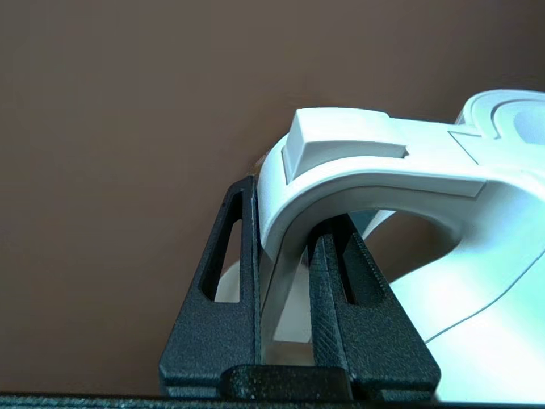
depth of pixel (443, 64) 0.597 m
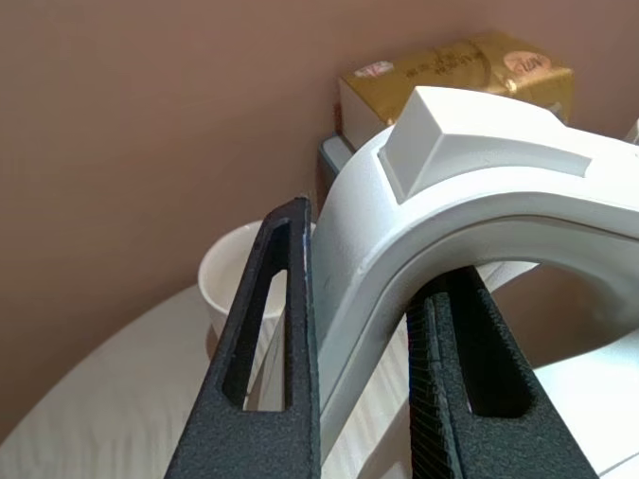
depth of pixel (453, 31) 0.516 m
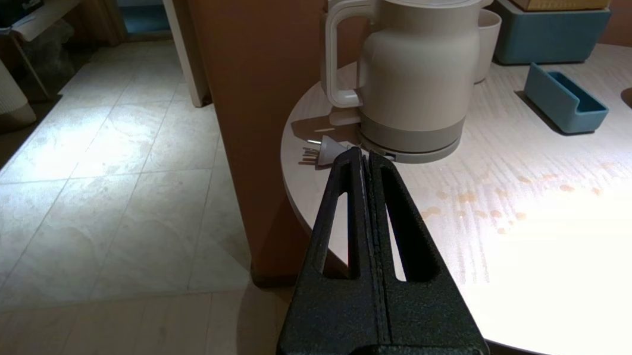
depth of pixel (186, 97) 2.144 m
